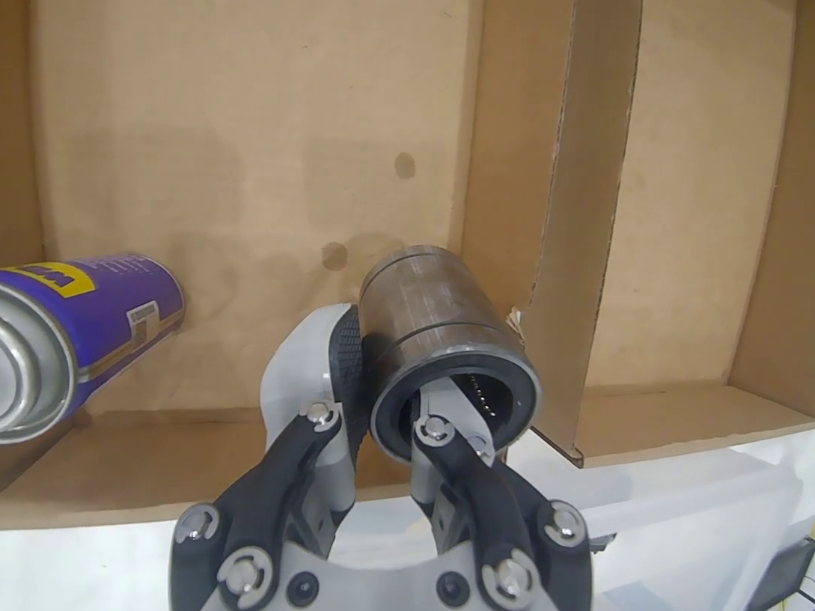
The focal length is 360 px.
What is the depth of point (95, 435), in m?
0.172
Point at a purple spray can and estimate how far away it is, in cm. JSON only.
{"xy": [77, 329], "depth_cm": 9.1}
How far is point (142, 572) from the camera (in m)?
0.210
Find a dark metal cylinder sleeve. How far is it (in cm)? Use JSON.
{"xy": [430, 313], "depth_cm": 11.7}
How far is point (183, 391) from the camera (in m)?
0.186
